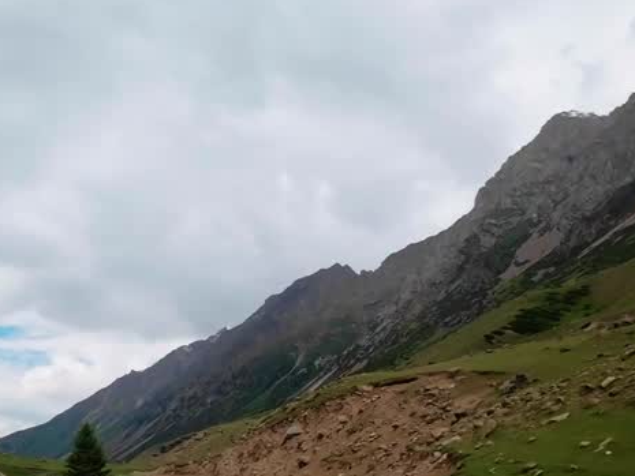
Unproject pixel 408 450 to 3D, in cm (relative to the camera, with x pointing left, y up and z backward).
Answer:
(-790, -2020, -7174)

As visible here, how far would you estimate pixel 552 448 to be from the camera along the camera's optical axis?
1840 inches

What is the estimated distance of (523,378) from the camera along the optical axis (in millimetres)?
74514

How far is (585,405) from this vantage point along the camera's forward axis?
53.2 m

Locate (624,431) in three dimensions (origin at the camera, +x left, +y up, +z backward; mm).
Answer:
(-16378, -10774, -43781)

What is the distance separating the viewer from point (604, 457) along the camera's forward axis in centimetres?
4093

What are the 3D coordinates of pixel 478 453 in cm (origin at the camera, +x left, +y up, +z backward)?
(-1059, -1506, -5353)

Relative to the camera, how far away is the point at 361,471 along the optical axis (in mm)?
74842

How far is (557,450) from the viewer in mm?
45684

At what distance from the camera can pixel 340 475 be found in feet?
255

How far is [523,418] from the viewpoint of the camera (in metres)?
57.6

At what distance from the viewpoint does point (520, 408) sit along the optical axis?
199ft
